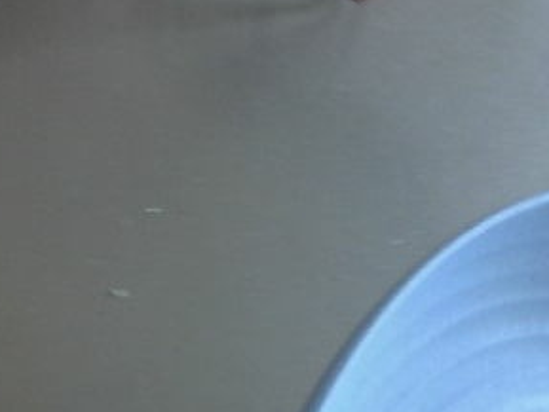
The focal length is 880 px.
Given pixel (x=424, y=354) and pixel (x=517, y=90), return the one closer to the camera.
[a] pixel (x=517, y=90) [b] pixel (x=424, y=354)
b
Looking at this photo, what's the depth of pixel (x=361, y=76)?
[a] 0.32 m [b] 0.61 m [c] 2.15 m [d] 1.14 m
a
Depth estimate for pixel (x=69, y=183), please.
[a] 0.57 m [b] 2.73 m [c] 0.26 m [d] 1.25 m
c
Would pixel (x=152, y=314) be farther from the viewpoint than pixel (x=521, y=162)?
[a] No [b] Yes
a
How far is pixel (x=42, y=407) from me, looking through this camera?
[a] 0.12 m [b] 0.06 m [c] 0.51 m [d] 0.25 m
d
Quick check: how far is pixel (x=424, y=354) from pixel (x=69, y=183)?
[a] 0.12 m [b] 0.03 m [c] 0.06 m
a
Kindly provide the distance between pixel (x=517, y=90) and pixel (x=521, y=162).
0.03 m
